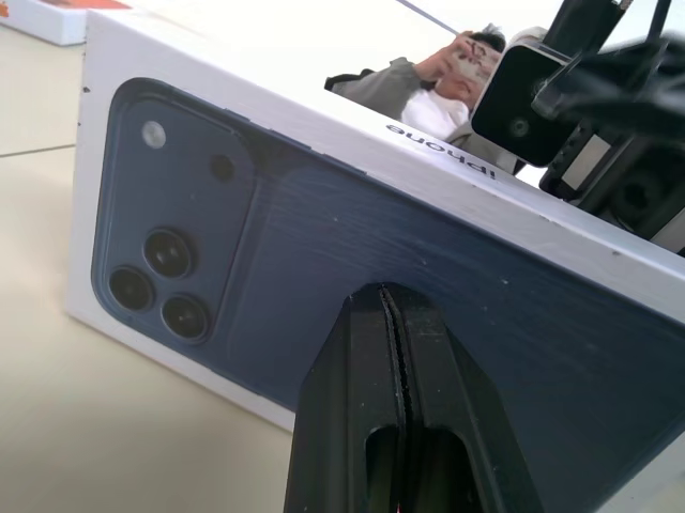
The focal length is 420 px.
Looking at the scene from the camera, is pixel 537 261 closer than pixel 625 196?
Yes

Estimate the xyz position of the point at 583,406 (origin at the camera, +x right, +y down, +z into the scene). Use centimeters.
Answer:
(5.8, 3.6, 10.1)

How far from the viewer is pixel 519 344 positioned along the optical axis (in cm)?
9.9

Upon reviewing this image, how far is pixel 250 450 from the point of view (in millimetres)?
120

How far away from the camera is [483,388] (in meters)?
0.07

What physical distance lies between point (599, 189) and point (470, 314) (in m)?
0.07

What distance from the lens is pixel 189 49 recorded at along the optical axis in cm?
9.2

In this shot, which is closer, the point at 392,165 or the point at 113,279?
the point at 392,165

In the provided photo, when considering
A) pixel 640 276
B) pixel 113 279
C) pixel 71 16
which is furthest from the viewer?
pixel 71 16

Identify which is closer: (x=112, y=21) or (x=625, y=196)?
(x=112, y=21)

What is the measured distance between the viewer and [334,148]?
91 millimetres

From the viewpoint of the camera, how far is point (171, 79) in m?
0.09

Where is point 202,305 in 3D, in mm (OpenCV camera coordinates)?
(-39, 13, 116)

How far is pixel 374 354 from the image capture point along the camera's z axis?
0.07 m

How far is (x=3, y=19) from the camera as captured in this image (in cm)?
34.1

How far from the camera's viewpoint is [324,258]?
0.10m

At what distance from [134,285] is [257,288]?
1.54 inches

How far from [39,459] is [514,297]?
121 mm

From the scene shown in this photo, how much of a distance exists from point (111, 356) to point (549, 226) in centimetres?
12.8

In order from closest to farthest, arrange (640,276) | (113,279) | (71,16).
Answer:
(640,276) < (113,279) < (71,16)

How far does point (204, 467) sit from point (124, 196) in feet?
0.25

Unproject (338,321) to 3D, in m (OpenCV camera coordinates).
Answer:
(-0.001, 0.012, 0.083)

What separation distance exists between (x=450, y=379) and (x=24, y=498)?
0.10 meters
